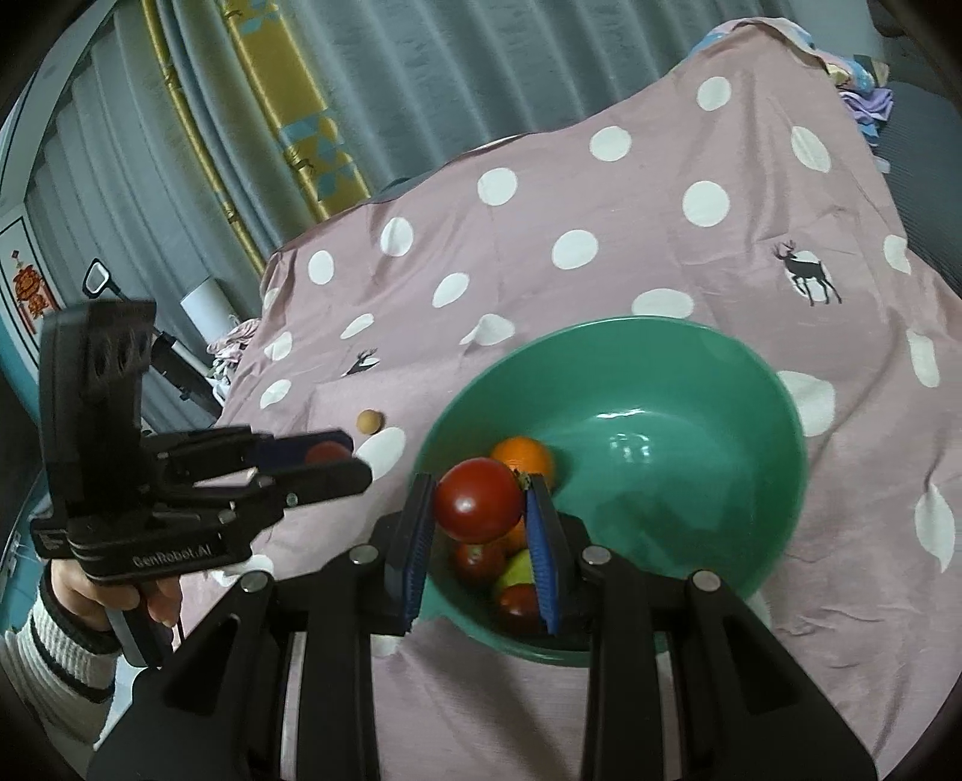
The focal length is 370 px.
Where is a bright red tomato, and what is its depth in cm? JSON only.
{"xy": [479, 500], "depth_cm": 10.4}
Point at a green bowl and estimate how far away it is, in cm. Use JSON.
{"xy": [673, 435], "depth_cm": 22.5}
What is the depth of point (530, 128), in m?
0.820
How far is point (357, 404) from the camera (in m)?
0.413
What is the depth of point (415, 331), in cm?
52.7
